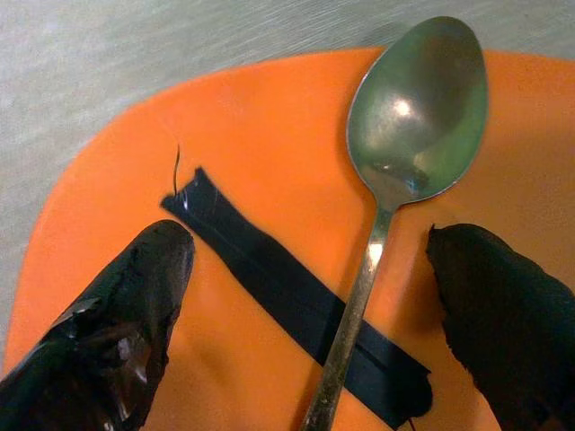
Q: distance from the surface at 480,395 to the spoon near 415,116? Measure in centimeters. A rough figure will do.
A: ~8 centimeters.
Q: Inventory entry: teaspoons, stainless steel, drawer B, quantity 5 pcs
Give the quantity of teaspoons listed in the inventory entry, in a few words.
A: 5 pcs
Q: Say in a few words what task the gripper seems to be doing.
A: Picking up or placing a spoon
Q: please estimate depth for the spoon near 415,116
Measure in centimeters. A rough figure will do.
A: ~11 centimeters.
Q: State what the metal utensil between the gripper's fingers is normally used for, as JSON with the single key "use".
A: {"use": "eating or stirring food"}
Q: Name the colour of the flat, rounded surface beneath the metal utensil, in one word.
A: Orange
